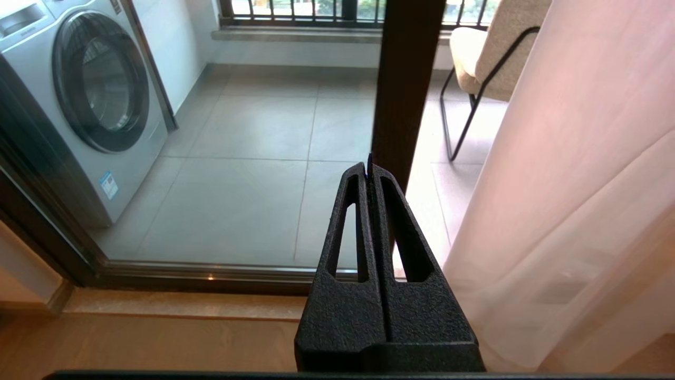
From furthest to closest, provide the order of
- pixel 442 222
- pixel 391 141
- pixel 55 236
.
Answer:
pixel 442 222 → pixel 55 236 → pixel 391 141

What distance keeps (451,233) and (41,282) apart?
1.424 m

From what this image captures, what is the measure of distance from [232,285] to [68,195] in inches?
21.05

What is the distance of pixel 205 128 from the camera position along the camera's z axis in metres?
0.779

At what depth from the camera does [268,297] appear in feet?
3.802

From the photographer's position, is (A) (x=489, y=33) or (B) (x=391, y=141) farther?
(A) (x=489, y=33)

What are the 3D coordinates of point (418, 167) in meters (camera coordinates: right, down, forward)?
(0.387, -0.143, 1.645)

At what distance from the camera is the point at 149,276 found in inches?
44.94

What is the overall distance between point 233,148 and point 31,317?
0.954 meters

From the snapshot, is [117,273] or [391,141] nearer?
[391,141]

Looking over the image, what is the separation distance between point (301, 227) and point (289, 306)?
315mm

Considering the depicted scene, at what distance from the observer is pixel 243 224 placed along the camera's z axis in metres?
1.003

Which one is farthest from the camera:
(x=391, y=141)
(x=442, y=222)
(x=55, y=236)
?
(x=442, y=222)

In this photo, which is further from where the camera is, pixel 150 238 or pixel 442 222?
pixel 442 222

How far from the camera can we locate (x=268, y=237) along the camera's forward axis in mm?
1037

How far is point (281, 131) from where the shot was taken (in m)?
0.777

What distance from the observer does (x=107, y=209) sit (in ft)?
3.279

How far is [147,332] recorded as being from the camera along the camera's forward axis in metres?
1.097

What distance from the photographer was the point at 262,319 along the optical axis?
1116 millimetres

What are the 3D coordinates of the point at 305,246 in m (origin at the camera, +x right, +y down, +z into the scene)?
(-0.099, 0.153, 1.063)

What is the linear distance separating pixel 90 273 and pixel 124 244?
6.12 inches

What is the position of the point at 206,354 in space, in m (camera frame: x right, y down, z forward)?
(-0.402, 0.485, 1.057)

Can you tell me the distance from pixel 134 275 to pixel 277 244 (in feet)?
1.683
